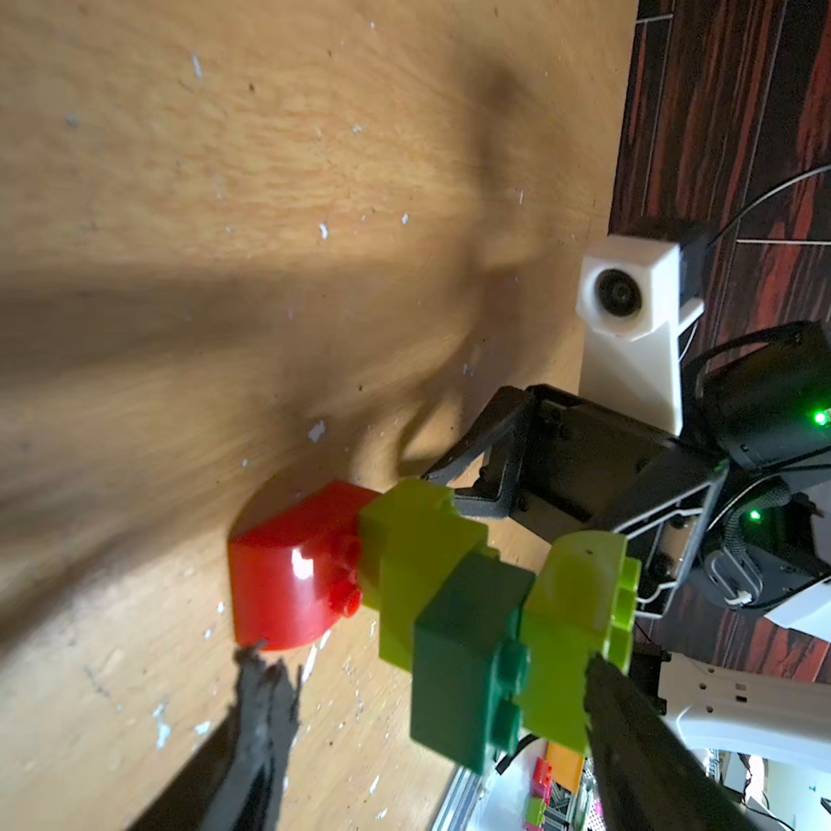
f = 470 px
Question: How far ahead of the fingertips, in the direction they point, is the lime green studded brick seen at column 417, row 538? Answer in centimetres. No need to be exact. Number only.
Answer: 5

